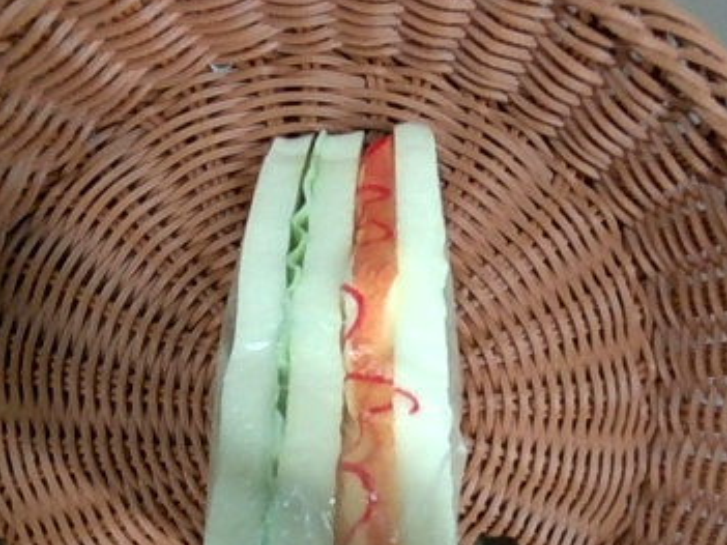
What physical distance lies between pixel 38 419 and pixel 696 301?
0.675 feet

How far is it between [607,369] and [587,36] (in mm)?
104

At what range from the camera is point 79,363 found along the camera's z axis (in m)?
0.25

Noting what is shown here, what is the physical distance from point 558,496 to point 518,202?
0.10m

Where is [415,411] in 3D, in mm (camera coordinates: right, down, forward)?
(11, 31, 177)

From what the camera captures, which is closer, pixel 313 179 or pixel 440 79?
pixel 313 179

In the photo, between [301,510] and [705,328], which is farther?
[705,328]

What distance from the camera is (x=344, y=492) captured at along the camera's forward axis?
162mm

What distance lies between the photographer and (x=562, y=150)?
9.79 inches

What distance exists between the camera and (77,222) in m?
0.24

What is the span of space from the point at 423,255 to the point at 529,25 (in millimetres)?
71

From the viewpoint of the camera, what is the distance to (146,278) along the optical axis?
24.5 centimetres

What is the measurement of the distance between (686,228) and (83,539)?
0.689ft

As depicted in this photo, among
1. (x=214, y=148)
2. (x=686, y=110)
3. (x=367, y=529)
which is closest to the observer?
(x=367, y=529)

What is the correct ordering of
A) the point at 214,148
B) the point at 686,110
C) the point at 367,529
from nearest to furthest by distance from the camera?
the point at 367,529, the point at 686,110, the point at 214,148

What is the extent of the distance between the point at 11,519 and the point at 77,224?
3.88 inches

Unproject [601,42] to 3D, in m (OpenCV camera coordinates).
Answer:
(0.062, -0.060, 0.211)

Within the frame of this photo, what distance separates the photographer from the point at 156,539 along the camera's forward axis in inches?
10.04

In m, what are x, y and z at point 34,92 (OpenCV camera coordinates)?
(-0.089, -0.048, 0.216)

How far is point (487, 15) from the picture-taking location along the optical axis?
221 millimetres

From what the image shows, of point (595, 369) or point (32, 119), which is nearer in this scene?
point (32, 119)

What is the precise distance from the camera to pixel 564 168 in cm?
25.0

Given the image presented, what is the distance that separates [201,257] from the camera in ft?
0.81
